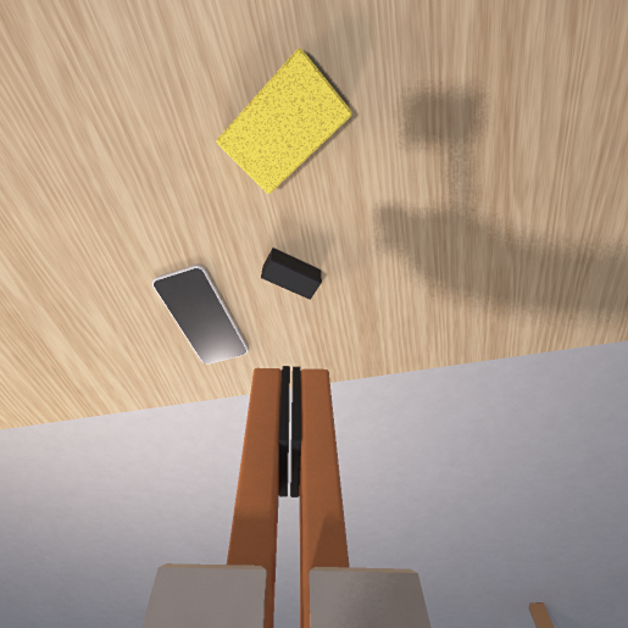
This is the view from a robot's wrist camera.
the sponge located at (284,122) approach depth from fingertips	268 millimetres
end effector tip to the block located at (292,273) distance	299 millimetres
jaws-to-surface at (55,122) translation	left: 232 millimetres, up: 38 millimetres and forward: 308 millimetres
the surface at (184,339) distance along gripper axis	314 millimetres
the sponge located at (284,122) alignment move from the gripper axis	left: 9 millimetres and up: 43 millimetres
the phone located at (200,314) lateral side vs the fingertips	left
